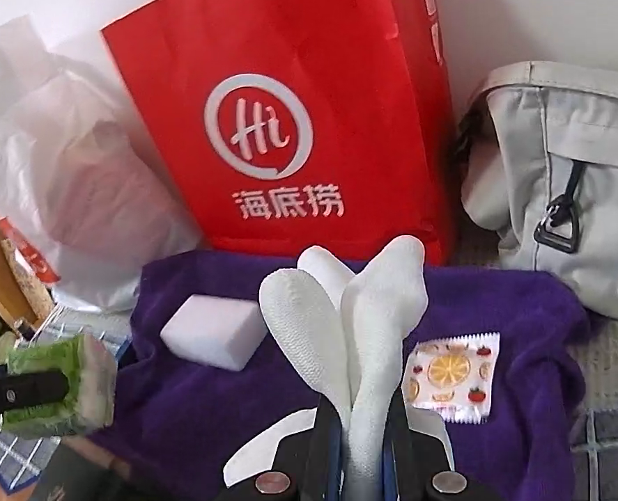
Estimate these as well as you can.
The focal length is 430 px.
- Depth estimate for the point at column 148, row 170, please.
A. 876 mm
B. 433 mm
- B
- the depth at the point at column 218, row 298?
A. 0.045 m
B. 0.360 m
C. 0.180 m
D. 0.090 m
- B
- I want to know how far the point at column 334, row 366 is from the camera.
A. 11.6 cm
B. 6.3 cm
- A
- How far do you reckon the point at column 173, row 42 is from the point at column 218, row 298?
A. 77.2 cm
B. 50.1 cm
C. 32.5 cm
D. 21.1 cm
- D
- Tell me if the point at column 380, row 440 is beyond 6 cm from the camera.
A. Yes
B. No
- A
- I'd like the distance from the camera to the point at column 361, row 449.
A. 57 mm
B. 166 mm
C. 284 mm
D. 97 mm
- D
